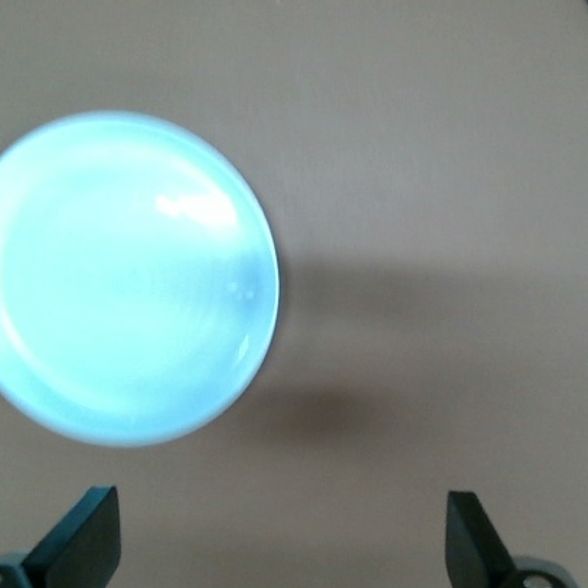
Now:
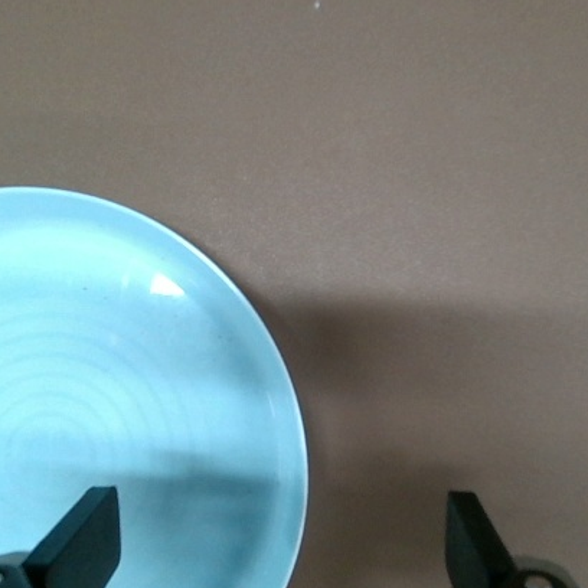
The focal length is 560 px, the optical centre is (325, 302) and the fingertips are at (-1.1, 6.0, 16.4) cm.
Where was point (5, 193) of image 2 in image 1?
[90, 118]
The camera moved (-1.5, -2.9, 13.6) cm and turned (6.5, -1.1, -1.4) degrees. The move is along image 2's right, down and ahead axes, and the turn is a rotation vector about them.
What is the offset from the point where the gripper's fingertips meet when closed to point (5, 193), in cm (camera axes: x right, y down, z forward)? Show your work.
Match in image 1: (90, 118)
Lens distortion: small
Without the rotation = (90, 118) rotated by (-6.5, 1.1, 1.4) degrees = (113, 182)
Disparity in x = 113 - 5 = 108 px
Pixels from centre = 113 - 325 = -212 px
Depth = (focal length * move right - pixels from centre * move ahead) / disparity = (560 * (-1.5) - (-212) * 13.6) / 108 = (-840 - (-2883.2)) / 108 = 2043.2 / 108 = 18.9 cm
Right of the camera = (x - centre x) * depth / focal length = (5 - 325) * 18.9 / 560 = -10.8 cm
Down from the camera = (y - centre y) * depth / focal length = (193 - 302) * 18.9 / 560 = -3.7 cm
From the fingertips = (right, down, depth) - fingertips = (-10.8, -3.7, 18.9) - (-1.1, 6.0, 16.4) = (-9.7, -9.7, 2.5) cm
If I closed now, would that point be between the fingertips? no
